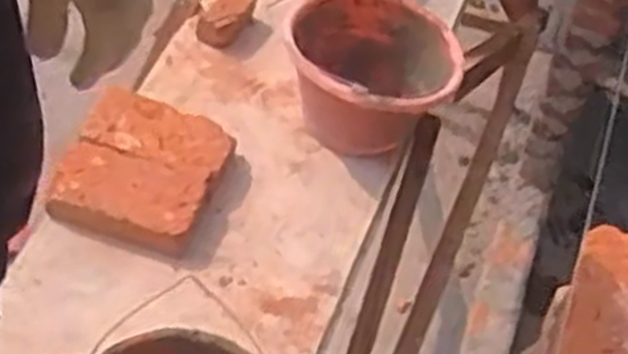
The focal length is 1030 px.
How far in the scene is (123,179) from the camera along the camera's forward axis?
1344 millimetres

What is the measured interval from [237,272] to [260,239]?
0.209ft

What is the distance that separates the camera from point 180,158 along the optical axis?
4.565 feet

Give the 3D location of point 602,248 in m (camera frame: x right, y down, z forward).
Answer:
(0.185, 0.046, 0.667)

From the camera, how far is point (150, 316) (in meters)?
1.28

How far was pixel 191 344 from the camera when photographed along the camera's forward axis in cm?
109.3

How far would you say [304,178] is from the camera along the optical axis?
58.01 inches

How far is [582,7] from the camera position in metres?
2.48

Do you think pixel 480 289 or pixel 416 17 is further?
pixel 480 289

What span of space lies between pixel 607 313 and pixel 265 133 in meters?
0.93

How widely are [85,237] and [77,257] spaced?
28 mm

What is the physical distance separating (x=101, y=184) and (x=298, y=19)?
14.40 inches

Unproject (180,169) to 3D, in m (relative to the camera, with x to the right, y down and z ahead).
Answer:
(-0.179, -0.011, 1.376)

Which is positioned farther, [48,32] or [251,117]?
[251,117]

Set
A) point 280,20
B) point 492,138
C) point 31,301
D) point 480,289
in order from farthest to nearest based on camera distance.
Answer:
point 480,289 > point 492,138 > point 280,20 > point 31,301

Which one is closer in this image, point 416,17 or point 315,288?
point 315,288

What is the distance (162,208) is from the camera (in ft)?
4.36

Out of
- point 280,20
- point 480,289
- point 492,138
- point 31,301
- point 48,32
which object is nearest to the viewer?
point 48,32

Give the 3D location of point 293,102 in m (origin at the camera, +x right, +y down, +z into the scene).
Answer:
(-0.031, -0.112, 1.546)

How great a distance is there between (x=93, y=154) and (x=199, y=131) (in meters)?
0.15

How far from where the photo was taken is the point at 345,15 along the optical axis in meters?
1.52

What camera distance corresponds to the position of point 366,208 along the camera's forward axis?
56.69 inches

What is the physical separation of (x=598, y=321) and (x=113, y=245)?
2.693ft
